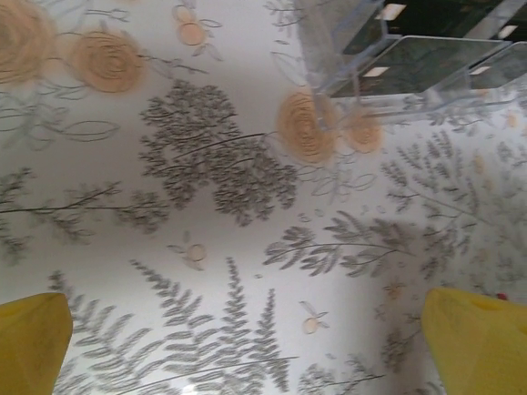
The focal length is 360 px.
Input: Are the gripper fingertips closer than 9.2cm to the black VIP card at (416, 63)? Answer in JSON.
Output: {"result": false}
